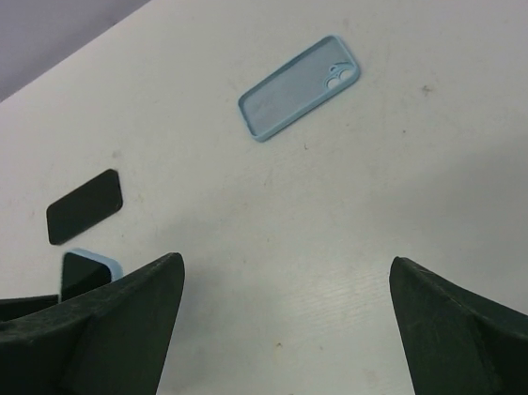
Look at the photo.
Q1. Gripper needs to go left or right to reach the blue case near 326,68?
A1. Right

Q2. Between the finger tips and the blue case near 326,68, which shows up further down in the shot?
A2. The finger tips

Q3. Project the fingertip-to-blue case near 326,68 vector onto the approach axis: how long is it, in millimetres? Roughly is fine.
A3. 342 mm

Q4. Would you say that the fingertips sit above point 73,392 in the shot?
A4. Yes

